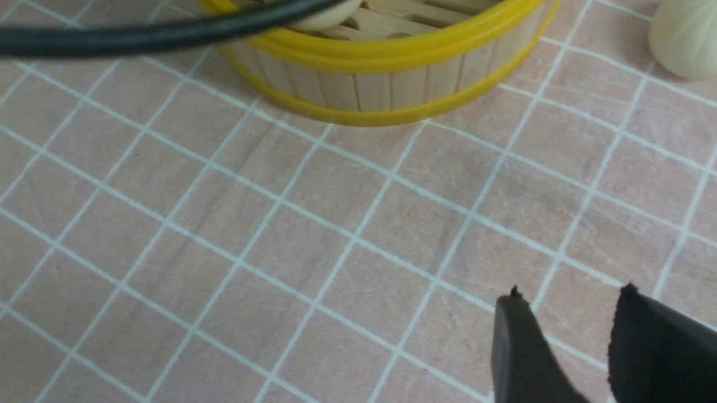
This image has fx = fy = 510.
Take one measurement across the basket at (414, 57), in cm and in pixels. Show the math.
Actual span: about 16.6 cm
Edge pixels: (231, 62), (520, 62)
Apparent span = 520 - 231 = 289 px
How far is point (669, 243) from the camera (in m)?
0.25
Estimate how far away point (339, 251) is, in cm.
26.8
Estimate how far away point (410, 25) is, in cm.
28.2
